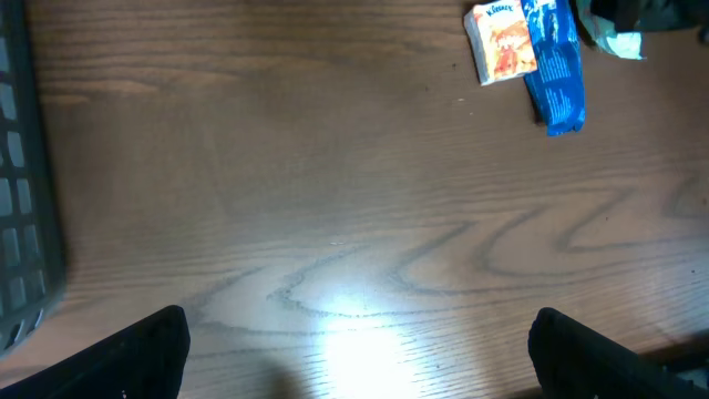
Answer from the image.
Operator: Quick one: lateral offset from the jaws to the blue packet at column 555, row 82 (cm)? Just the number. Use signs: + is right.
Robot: +20.3
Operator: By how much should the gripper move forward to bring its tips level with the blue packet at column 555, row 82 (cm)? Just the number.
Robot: 31.0
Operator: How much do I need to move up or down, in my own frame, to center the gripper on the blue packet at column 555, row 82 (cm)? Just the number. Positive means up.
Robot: +2.0
